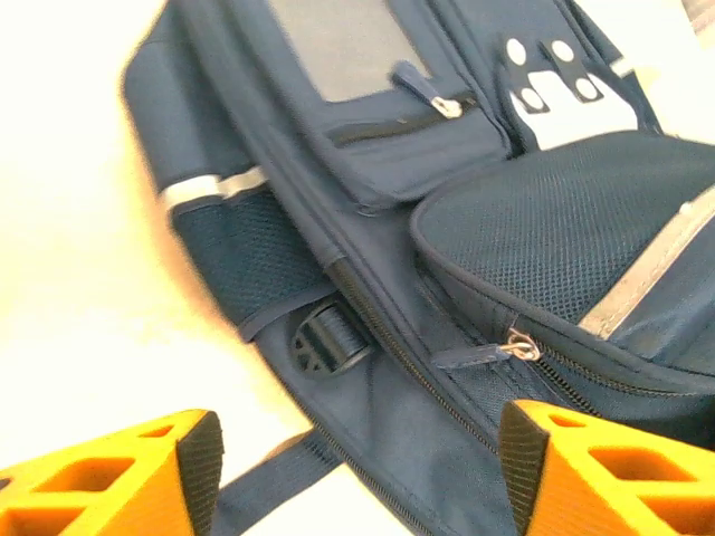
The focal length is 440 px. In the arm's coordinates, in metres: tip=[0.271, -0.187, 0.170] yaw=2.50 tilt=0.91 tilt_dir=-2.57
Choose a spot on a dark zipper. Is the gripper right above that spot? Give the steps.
Dark zipper: at (349, 134)
Where the gripper would land: (232, 429)
Offset right in the picture: about 0.027 m
Offset up in the picture: about 0.136 m
Picture right, in the arm's axes = (cos(yaw), sin(yaw)) = (cos(2.50), sin(2.50)) = (-0.801, 0.598)
Picture up, in the arm's axes = (-sin(yaw), cos(yaw)) = (-0.598, -0.801)
Move = offset right * picture right + offset up * picture up = 0.027 * (-0.801, 0.598) + 0.136 * (-0.598, -0.801) = (-0.103, -0.093) m
Goal = tip + move = (0.271, -0.187) + (-0.103, -0.093) = (0.168, -0.280) m
Distance to move = sqrt((-0.103)^2 + (-0.093)^2) = 0.139 m
Lined up (within 0.02 m)? 0.139 >= 0.02, so no
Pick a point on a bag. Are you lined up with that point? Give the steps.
Bag: at (426, 200)
Where the gripper would land: (232, 429)
Offset right in the picture: about 0.064 m
Offset up in the picture: about 0.103 m
Picture right, in the arm's axes = (cos(yaw), sin(yaw)) = (cos(2.50), sin(2.50)) = (-0.801, 0.598)
Picture up, in the arm's axes = (-sin(yaw), cos(yaw)) = (-0.598, -0.801)
Move = offset right * picture right + offset up * picture up = 0.064 * (-0.801, 0.598) + 0.103 * (-0.598, -0.801) = (-0.113, -0.044) m
Goal = tip + move = (0.271, -0.187) + (-0.113, -0.044) = (0.158, -0.231) m
Distance to move = sqrt((-0.113)^2 + (-0.044)^2) = 0.121 m
Lined up (within 0.02 m)? 0.121 >= 0.02, so no
